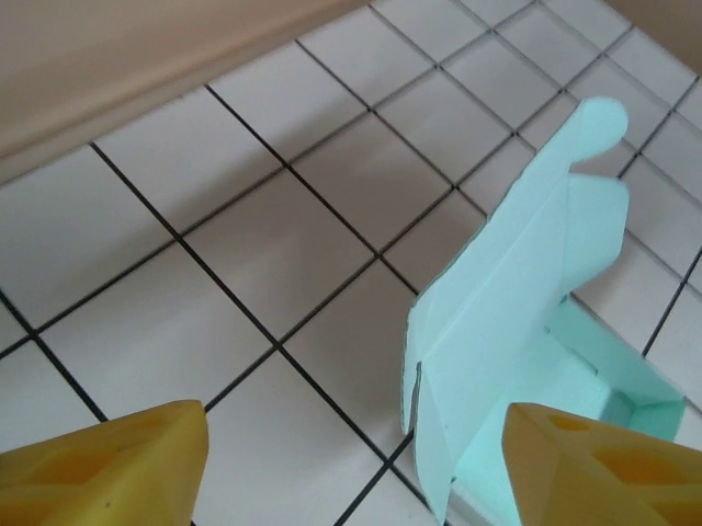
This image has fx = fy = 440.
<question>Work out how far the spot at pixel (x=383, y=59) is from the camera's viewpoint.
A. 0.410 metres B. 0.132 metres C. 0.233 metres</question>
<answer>A.</answer>
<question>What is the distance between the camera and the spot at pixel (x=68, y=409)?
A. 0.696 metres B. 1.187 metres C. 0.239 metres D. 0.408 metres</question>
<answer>C.</answer>
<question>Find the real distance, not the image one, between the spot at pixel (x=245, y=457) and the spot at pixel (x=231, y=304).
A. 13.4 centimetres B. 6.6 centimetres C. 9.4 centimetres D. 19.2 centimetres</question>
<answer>C.</answer>
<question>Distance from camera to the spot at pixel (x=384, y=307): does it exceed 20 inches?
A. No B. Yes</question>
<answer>A.</answer>
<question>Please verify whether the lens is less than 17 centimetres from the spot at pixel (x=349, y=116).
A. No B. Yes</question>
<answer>A.</answer>
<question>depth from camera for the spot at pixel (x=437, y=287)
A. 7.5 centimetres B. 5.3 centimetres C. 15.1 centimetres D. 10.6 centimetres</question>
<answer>C.</answer>
